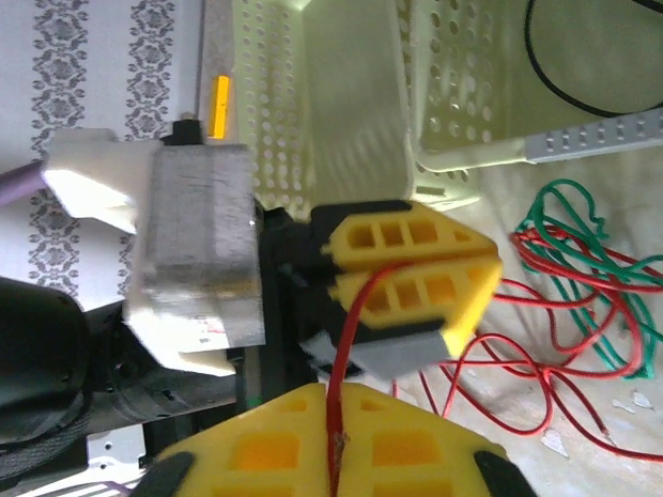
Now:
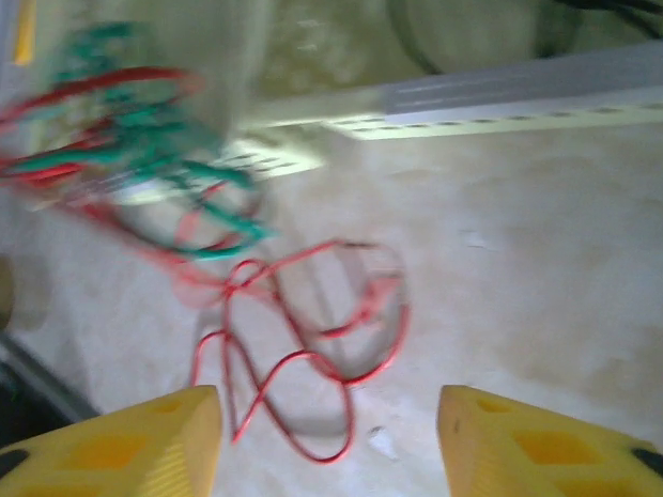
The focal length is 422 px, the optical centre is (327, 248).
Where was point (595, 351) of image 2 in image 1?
out of view
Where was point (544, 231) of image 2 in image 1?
out of view
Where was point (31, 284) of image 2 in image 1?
hidden
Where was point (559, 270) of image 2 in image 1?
out of view
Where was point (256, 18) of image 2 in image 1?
[418, 92]
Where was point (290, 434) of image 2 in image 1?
hidden
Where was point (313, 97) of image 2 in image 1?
[472, 151]
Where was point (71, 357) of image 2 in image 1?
hidden
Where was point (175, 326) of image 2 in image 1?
hidden
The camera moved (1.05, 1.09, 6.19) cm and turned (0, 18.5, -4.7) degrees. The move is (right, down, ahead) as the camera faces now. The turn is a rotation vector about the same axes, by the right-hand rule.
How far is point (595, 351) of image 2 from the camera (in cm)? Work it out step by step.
In image 1: out of view, so can't triangulate
Depth by eye ≈ 17.0 cm
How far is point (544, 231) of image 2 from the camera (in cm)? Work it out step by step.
In image 1: out of view, so can't triangulate
Depth by eye ≈ 18.2 cm
